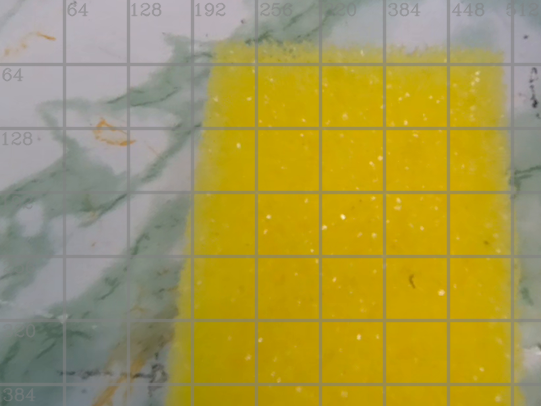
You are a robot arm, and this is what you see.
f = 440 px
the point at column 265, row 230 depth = 0.094 m
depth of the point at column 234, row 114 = 0.104 m
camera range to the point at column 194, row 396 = 0.086 m
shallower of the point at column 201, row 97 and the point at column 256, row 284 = the point at column 256, row 284
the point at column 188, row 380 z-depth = 0.087 m
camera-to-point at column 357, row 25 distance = 0.129 m
